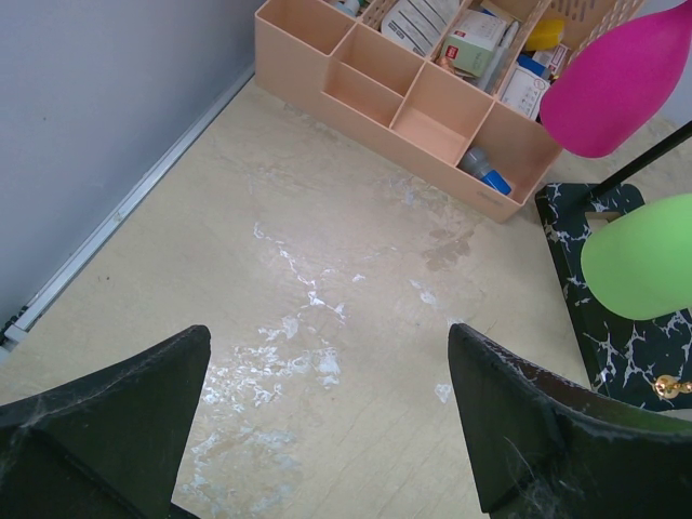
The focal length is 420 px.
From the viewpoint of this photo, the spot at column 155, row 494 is 106 mm away.
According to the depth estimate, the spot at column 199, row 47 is 423 mm from the camera.
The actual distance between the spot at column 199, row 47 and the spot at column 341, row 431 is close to 397 mm.
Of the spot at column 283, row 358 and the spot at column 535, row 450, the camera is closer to the spot at column 535, row 450.
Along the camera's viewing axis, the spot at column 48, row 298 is 362 mm out.
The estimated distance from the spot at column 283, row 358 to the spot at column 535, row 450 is 313 mm.
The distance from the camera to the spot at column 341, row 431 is 362 mm.
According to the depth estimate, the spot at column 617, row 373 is 416 mm from the camera.
